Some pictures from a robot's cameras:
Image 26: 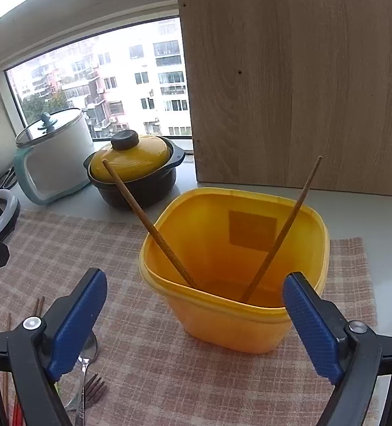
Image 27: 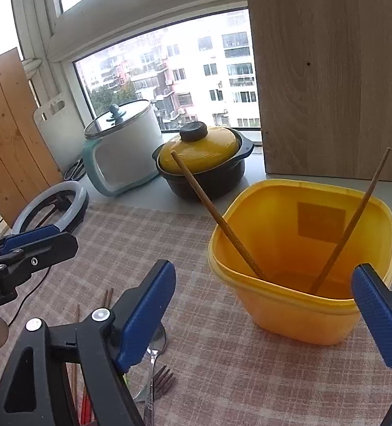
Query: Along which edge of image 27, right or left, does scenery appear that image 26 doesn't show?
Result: Left
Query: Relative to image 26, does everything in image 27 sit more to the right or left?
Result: Right
